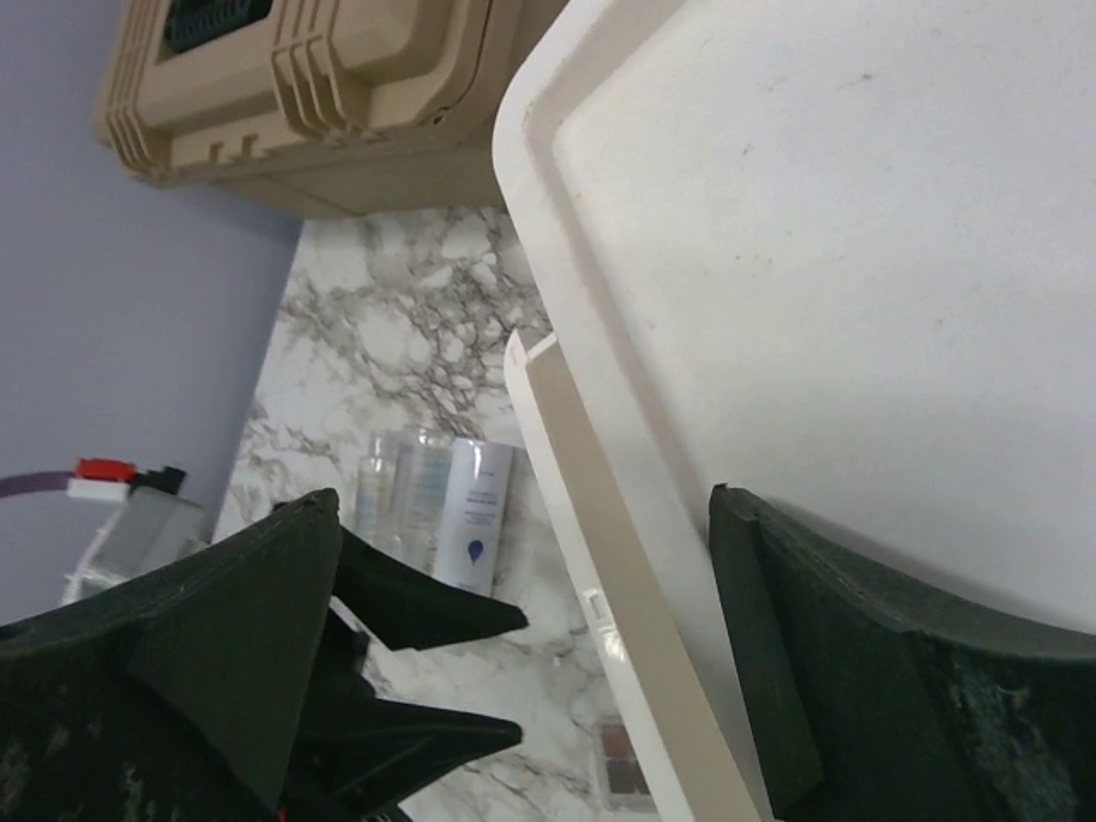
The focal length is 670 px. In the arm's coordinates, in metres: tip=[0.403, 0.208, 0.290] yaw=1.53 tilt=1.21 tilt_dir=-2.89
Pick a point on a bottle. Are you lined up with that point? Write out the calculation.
Bottle: pixel (470, 531)
Going straight down, the gripper lands at: (606, 513)
Offset right in the picture ≈ -0.246 m
Offset up in the picture ≈ 0.018 m (measured in the arm's xy plane; from this camera angle, the point appears below the landing spot)
Picture right, in the arm's axes = (cos(yaw), sin(yaw)) = (cos(1.53), sin(1.53)) = (0.041, 0.999)
Picture up, in the arm's axes = (-sin(yaw), cos(yaw)) = (-0.999, 0.041)
Move = offset right × picture right + offset up × picture up = -0.246 × (0.041, 0.999) + 0.018 × (-0.999, 0.041) = (-0.028, -0.245) m
Target = tip + move = (0.403, 0.208) + (-0.028, -0.245) = (0.375, -0.037) m
Length of the move = √((-0.028)² + (-0.245)²) = 0.247 m
Lined up (within 0.02 m)? 0.247 ≥ 0.02, so no
